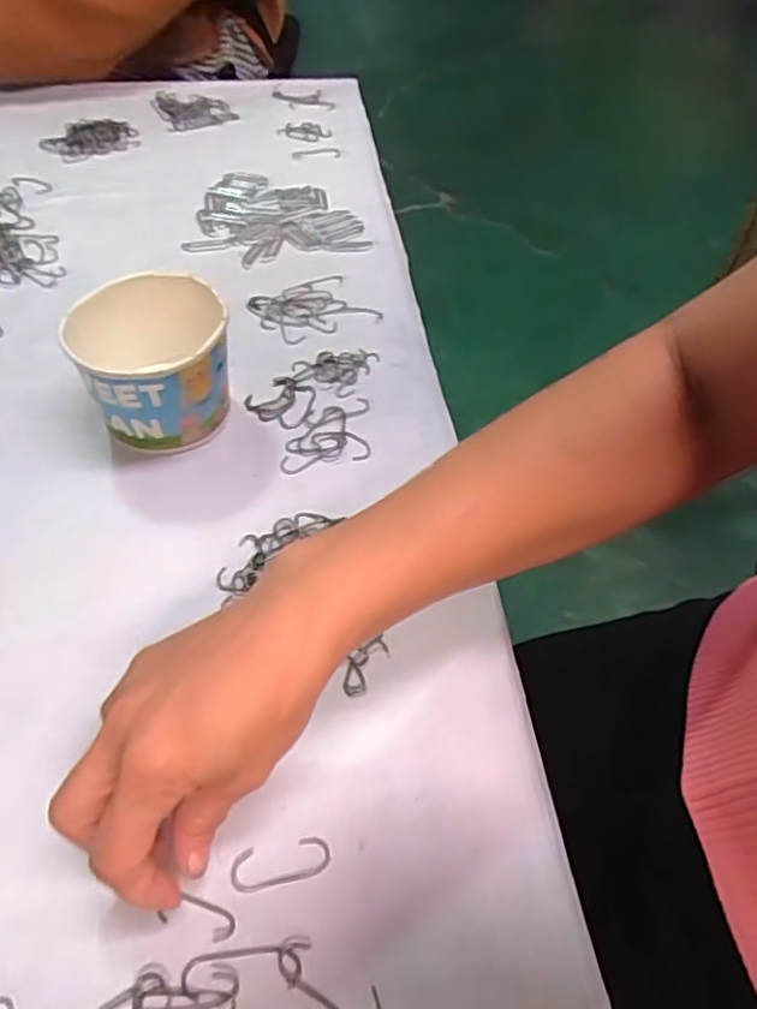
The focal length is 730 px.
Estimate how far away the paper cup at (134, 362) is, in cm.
44.6
